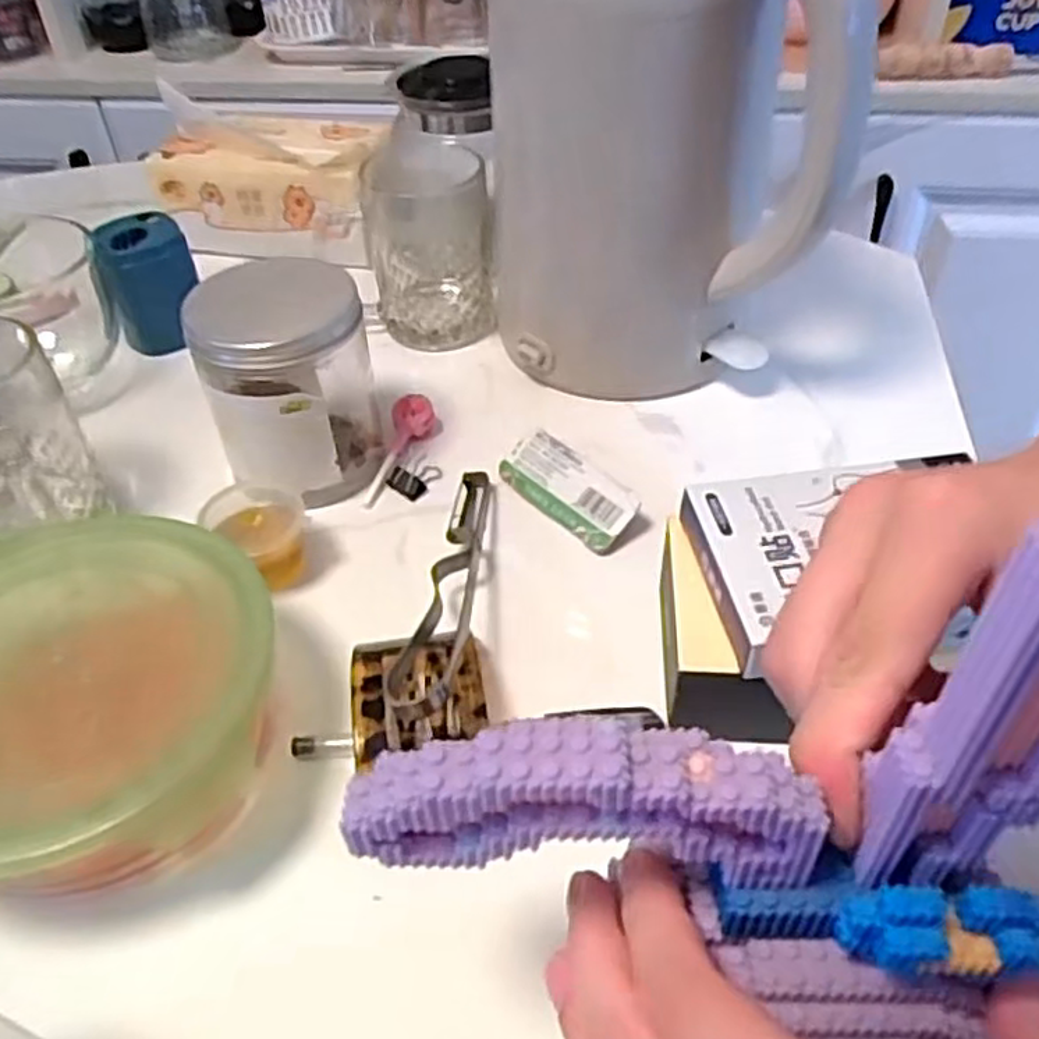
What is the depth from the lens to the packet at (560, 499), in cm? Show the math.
Opposite edges: (514, 446), (625, 532)
Physical size across the view: about 7.1 cm
Size in pixels = sqrt((625 - 514)^2 + (532 - 446)^2) = 140 px
Focal length: about 890 px
Distance from the camera = focal length * physical size / size in pixels = 890 * 7.1 / 140 = 45.1 cm
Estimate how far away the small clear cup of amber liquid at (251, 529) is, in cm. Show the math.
Opposite edges: (211, 496), (301, 577)
Physical size across the view: about 5.8 cm
Size in pixels = sqrt((301 - 211)^2 + (577 - 496)^2) = 121 px
Distance from the camera = focal length * physical size / size in pixels = 890 * 5.8 / 121 = 42.7 cm
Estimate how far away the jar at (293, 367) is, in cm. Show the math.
Opposite edges: (305, 258), (307, 507)
Physical size across the view: about 12.5 cm
Size in pixels = sqrt((307 - 305)^2 + (507 - 258)^2) = 249 px
Distance from the camera = focal length * physical size / size in pixels = 890 * 12.5 / 249 = 44.7 cm
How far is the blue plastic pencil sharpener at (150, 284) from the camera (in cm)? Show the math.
Opposite edges: (123, 216), (177, 351)
Physical size across the view: about 9.2 cm
Size in pixels = sqrt((177 - 123)^2 + (351 - 216)^2) = 145 px
Distance from the camera = focal length * physical size / size in pixels = 890 * 9.2 / 145 = 56.5 cm
